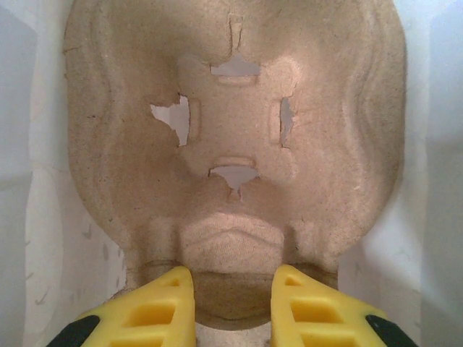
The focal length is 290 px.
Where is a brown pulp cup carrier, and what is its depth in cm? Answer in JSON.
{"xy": [231, 144], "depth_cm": 11.9}
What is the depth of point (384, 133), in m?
0.087
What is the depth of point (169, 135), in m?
0.112
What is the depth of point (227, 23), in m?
0.099
